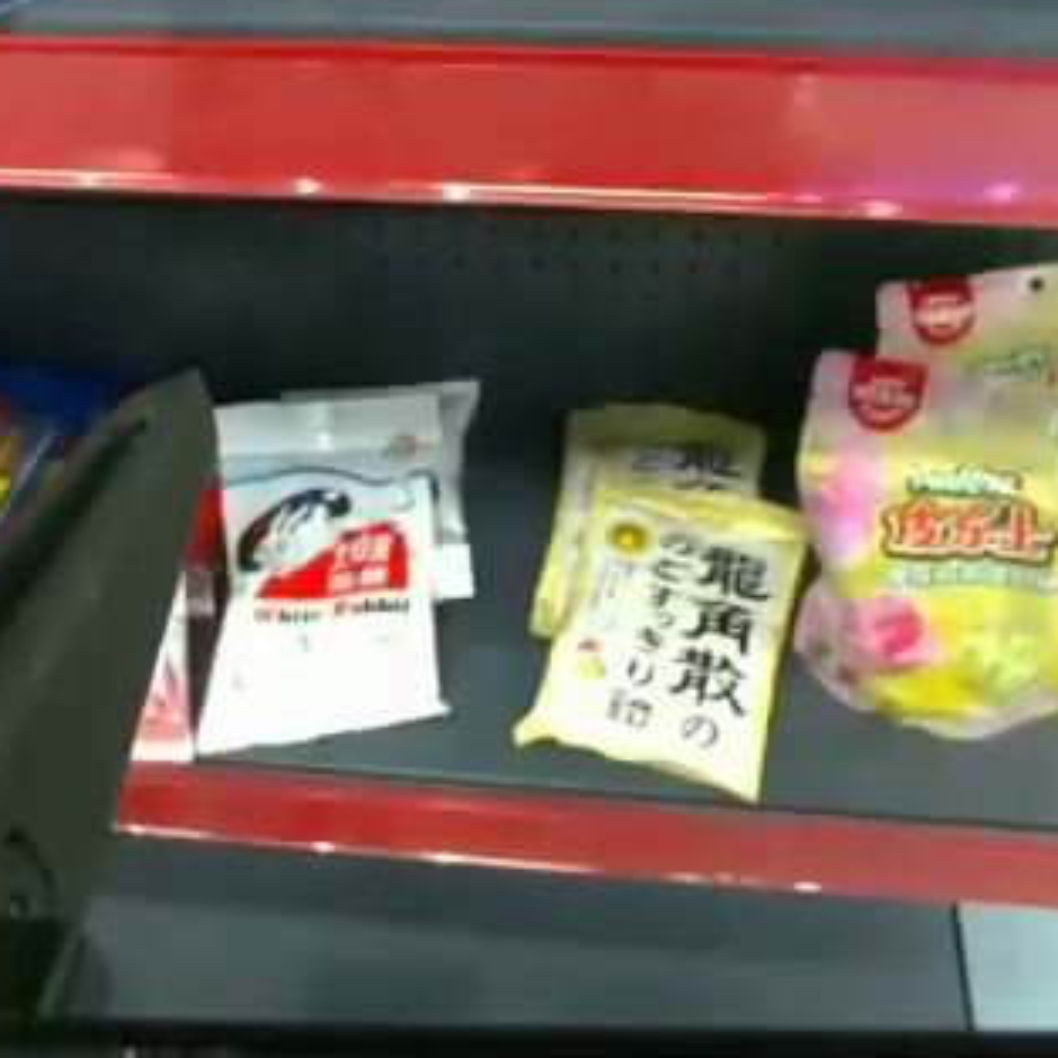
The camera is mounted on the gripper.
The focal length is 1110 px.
Prompt: If you stood where the camera is, facing the same way, which way, left or right, would you turn your head to look straight at the white packet seen at <329, 461>?
Response: left

Prompt: If the white packet seen at <329, 461> were pushed sideways toward the image's nearest edge, would it go left or right?
Response: left

